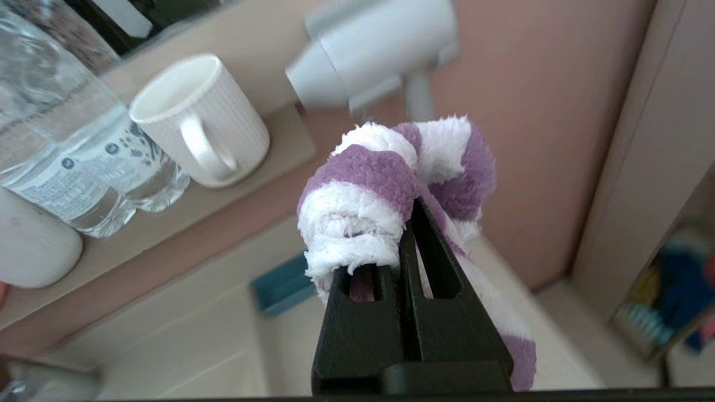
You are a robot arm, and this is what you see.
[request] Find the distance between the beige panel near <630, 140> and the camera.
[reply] 0.693 m
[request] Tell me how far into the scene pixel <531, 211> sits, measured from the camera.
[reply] 0.848 m
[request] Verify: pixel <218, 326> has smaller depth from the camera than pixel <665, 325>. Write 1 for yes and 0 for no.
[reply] 1
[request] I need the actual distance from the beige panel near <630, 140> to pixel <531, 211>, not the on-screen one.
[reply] 0.244 m
